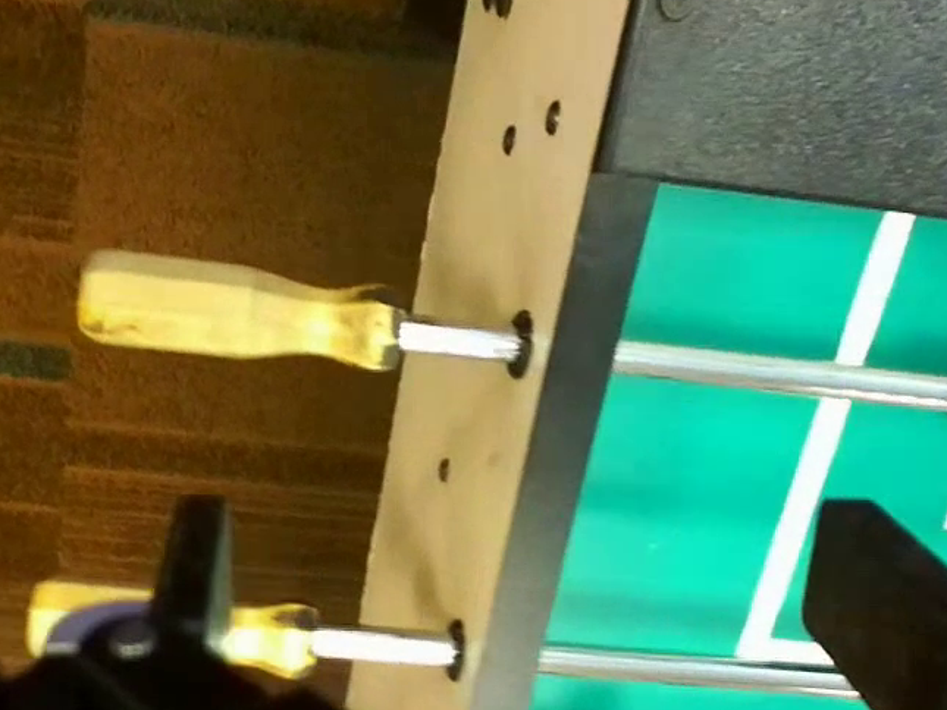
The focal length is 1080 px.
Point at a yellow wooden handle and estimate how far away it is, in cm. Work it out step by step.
Location: (159, 304)
Edges: (79, 293), (396, 330)
Span in pixels = sqrt((396 - 79)^2 + (330 - 293)^2) = 319 px
Actual span: about 12.1 cm
Depth = focal length * actual span / span in pixels = 1080 * 12.1 / 319 = 41.0 cm
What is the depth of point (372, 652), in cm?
49.7
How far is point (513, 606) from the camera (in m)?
0.451
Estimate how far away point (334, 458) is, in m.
1.461
